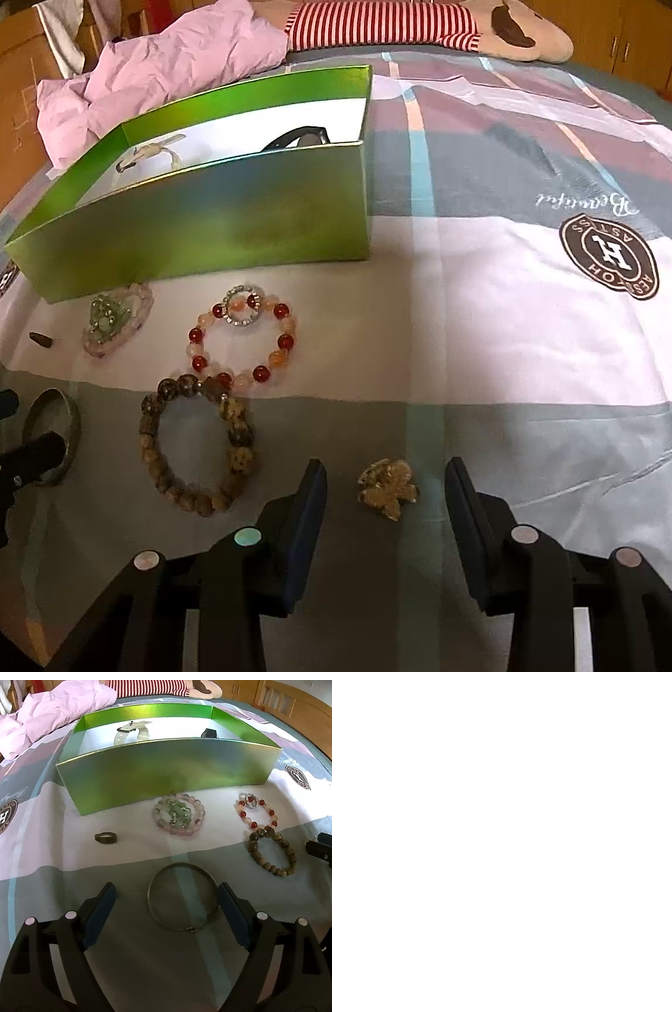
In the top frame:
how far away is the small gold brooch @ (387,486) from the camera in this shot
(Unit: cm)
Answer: Around 12.7 centimetres
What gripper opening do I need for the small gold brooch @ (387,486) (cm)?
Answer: Around 2.0 centimetres
